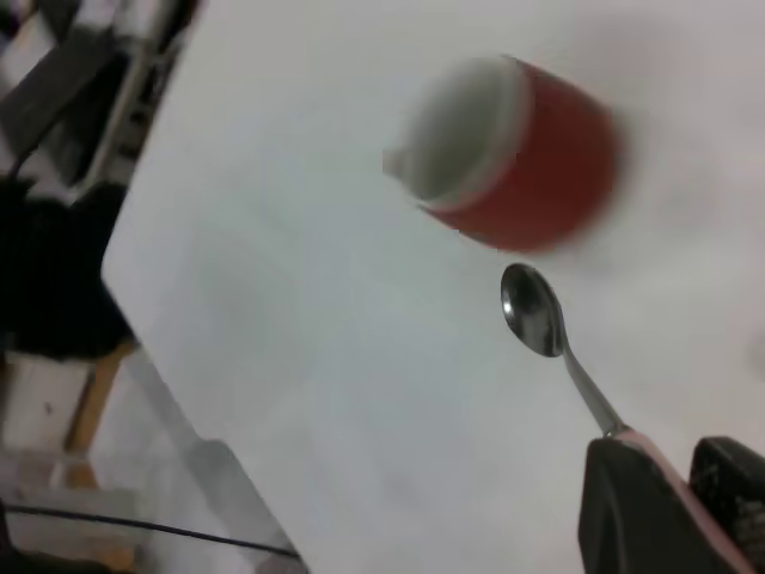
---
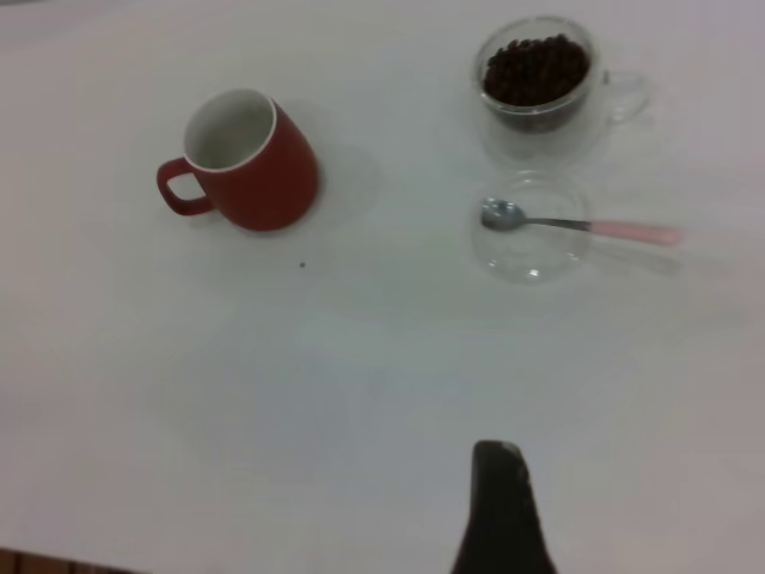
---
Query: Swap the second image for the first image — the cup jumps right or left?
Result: right
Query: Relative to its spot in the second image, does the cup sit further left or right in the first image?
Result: right
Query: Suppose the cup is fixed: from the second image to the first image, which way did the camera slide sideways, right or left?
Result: left
